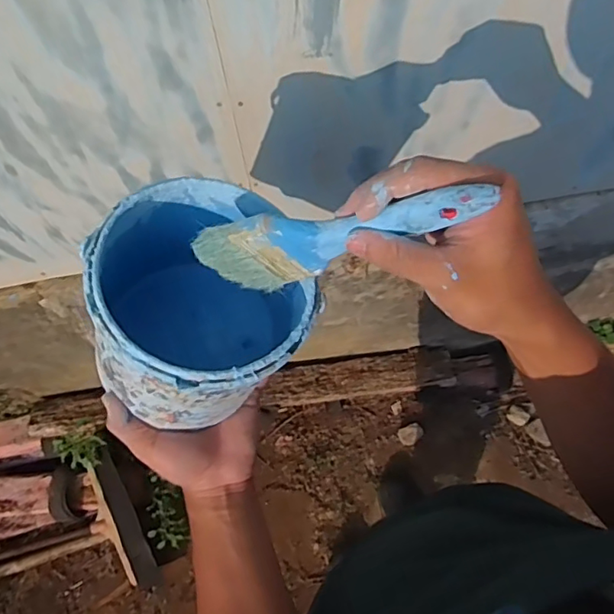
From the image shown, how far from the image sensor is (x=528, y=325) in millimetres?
330

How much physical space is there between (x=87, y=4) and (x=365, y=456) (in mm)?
1273

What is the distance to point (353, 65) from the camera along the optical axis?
0.582 metres

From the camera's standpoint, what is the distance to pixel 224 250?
36.2 centimetres

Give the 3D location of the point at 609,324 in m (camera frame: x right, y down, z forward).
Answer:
(0.839, 0.048, 1.530)

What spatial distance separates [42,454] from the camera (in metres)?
1.436

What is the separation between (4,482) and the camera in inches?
54.81

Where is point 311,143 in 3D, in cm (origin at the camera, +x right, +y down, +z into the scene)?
(0.6, -20.5, 69.2)

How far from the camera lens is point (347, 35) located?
548mm

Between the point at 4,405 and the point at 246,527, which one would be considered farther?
the point at 4,405

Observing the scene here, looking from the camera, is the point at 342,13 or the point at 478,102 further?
the point at 478,102

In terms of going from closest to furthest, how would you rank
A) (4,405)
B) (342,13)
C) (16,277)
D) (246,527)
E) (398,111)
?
1. (246,527)
2. (342,13)
3. (398,111)
4. (16,277)
5. (4,405)

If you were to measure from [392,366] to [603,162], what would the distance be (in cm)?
77.7

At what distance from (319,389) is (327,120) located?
893 mm

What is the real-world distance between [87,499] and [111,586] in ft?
0.803

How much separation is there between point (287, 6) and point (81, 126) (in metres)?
0.258

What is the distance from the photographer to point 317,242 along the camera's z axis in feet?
1.123

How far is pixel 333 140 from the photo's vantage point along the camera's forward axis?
69.3 centimetres

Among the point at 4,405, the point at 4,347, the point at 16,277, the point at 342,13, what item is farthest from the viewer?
the point at 4,405

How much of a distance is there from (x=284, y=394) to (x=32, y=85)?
100.4 cm

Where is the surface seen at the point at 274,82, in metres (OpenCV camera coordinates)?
(-0.035, -0.240, 0.592)

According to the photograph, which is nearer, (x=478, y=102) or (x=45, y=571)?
(x=478, y=102)

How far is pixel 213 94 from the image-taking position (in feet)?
1.946
